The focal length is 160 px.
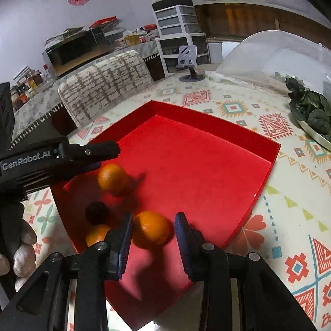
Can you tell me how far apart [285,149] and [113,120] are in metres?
0.344

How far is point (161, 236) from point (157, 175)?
89 millimetres

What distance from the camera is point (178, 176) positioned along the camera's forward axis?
7.48 inches

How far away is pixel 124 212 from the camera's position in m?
0.169

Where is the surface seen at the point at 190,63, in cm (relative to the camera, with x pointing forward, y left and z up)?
(38.0, -7.8, 29.3)

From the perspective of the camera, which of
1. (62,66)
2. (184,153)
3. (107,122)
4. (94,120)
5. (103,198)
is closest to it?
(103,198)

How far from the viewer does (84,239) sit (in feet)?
0.477

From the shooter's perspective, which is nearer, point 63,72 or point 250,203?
point 250,203

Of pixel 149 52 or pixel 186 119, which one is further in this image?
pixel 149 52

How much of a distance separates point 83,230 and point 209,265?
156 millimetres

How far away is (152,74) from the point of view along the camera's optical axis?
1.369 m

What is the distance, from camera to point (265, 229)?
12.7 centimetres

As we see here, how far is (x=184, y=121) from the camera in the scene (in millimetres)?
256

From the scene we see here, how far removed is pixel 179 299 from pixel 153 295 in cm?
2.4

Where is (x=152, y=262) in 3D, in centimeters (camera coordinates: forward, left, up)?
(12.6, 1.1, -9.1)

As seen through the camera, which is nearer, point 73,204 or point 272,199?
point 272,199

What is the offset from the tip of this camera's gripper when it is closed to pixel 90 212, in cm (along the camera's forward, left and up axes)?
(2.6, 7.3, -0.6)

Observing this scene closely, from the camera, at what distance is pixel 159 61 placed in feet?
4.364

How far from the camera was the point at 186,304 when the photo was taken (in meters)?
0.096

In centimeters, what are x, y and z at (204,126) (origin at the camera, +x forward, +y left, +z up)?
(22.8, -6.0, 6.0)

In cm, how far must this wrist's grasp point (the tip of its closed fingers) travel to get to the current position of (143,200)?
5.2

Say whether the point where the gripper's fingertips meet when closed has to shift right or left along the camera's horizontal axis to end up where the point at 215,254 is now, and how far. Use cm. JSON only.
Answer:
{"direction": "right", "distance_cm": 3.7}

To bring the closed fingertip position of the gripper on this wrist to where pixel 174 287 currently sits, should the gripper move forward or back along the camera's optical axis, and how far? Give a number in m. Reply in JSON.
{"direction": "back", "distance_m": 0.019}

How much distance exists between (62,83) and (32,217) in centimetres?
49.0

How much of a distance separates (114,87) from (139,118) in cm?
39.7

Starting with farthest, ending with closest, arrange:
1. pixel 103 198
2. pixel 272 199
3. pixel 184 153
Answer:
pixel 184 153, pixel 103 198, pixel 272 199

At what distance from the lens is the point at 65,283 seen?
0.048m
